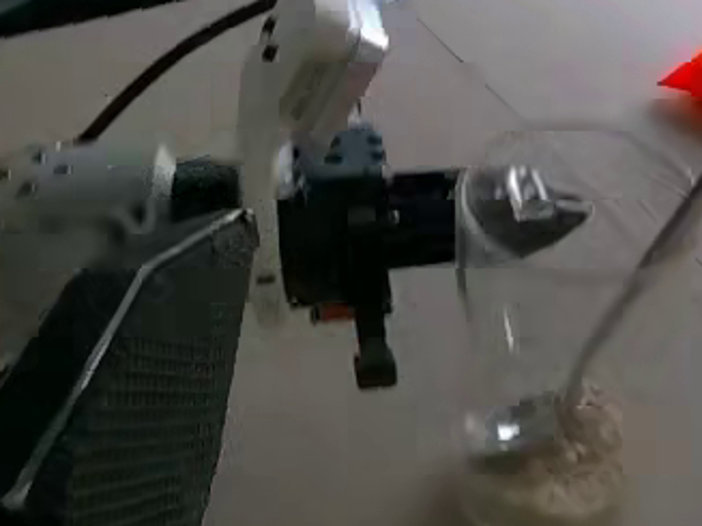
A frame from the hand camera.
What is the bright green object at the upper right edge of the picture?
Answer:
The object at the upper right edge is bright red rather than green, and only part of it is visible.
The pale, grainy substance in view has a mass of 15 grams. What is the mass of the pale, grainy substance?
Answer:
15 grams
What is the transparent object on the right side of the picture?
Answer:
A clear container
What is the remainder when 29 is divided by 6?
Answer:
Five
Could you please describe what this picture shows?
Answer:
The picture shows black and white robotic equipment beside a clear container that holds a metal utensil and a pale, grainy substance, with a bright red object at the upper right edge.
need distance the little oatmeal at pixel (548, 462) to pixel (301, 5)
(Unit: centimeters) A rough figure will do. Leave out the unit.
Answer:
17
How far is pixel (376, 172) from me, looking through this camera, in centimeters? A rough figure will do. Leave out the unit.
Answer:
24
